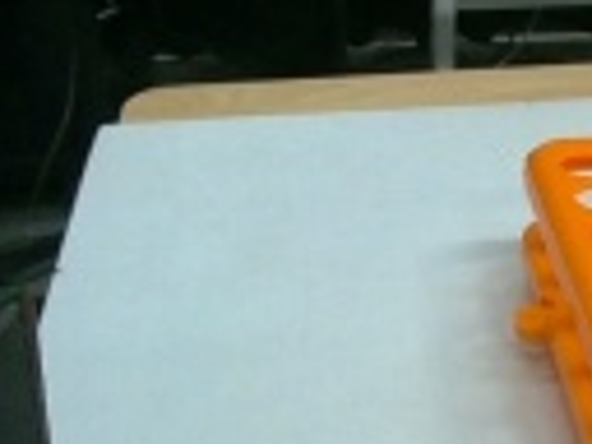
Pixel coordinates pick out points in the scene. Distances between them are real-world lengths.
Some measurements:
As the crow flies, the spot at (339, 6) to the spot at (205, 25) is 16.0 inches.
From the look of it, the spot at (205, 25) is 80.2 inches from the camera.
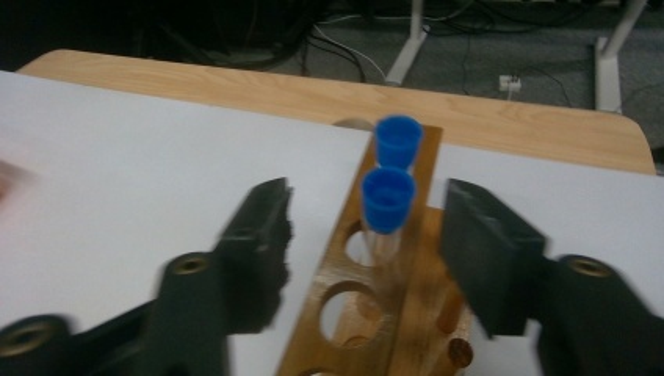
As the crow flies, the spot at (137, 202) to the spot at (57, 159) is 5.0 inches.
From the look of it, the spot at (511, 152) is 11.7 inches from the camera.
